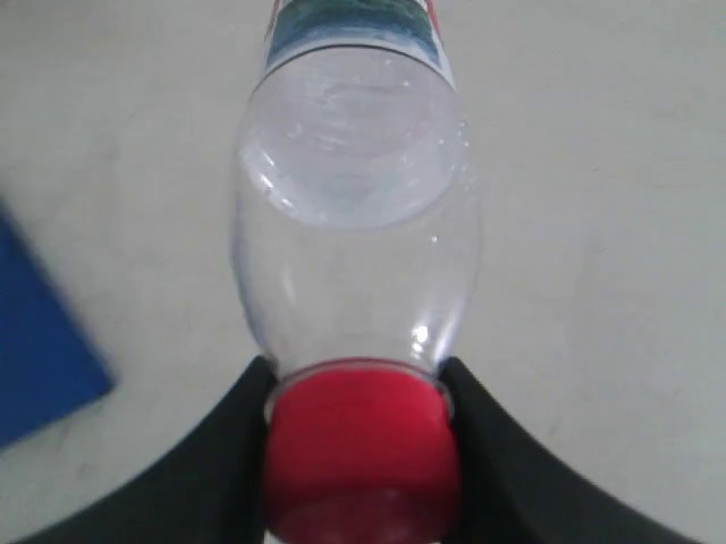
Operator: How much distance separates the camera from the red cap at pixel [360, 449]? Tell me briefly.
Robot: Estimated at 78 mm.
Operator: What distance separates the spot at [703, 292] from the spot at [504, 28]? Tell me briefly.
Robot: Estimated: 193 mm.
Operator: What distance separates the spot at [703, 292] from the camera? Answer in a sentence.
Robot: The depth is 327 mm.
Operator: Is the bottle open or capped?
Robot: Capped
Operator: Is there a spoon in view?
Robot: No, there is no spoon in view.
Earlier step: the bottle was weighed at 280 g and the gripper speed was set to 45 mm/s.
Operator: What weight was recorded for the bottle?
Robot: The recorded weight was 280 g.
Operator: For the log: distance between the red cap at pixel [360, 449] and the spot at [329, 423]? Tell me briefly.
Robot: ~7 mm
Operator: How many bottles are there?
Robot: One bottle
